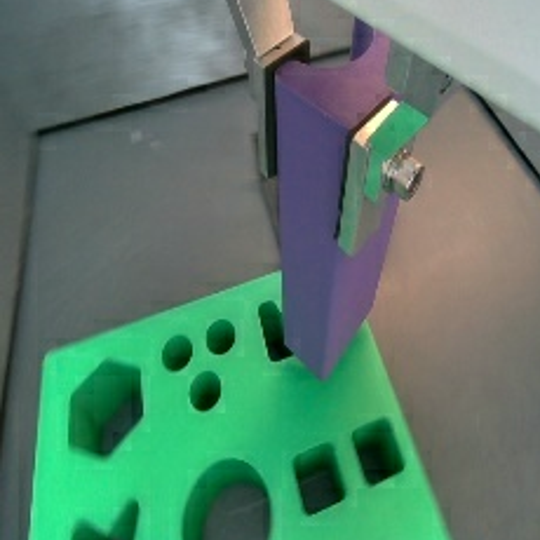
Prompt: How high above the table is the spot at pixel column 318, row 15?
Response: 3.2 centimetres

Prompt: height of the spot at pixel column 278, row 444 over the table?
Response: 4.9 centimetres

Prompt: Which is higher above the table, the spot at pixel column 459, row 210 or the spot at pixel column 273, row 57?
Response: the spot at pixel column 273, row 57

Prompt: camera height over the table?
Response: 28.6 centimetres

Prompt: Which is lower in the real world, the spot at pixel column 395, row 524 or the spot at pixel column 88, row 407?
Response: the spot at pixel column 88, row 407

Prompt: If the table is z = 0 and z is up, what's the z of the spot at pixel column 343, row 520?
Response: 4.9 centimetres

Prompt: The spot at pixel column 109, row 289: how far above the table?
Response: 0.0 centimetres

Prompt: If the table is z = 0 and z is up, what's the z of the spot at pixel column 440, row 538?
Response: 5.0 centimetres

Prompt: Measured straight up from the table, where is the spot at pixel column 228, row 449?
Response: 4.9 centimetres

